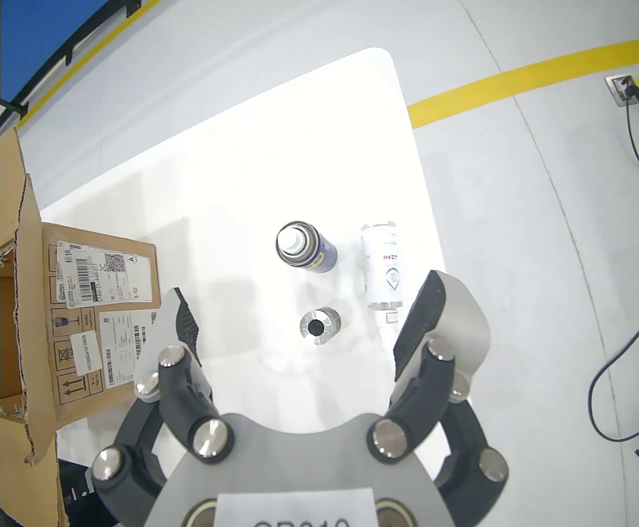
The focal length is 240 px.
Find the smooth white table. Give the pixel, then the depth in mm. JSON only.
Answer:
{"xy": [239, 164], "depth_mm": 370}

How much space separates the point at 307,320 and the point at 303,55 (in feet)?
4.213

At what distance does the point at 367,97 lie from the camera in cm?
31.8

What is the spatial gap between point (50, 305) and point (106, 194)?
0.308m

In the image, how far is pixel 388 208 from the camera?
295 millimetres

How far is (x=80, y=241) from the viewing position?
294 mm

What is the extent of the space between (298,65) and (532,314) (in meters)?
1.317

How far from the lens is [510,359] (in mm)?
665

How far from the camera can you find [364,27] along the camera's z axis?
982mm

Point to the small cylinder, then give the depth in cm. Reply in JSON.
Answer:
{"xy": [319, 326], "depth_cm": 26.5}

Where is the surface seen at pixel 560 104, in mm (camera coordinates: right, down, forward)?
(798, -504, 705)

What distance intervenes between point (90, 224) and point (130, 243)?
0.210 meters

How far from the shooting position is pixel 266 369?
1.074 ft

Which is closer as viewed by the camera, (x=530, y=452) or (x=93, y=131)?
(x=530, y=452)

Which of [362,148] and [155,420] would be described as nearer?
[155,420]

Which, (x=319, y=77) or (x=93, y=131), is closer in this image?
(x=319, y=77)

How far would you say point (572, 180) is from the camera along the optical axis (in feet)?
2.203

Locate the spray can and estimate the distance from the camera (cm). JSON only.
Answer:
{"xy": [305, 248], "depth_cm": 21.9}

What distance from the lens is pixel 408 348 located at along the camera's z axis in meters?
0.090

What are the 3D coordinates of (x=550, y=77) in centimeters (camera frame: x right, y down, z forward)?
(79.4, -61.4, 72.4)
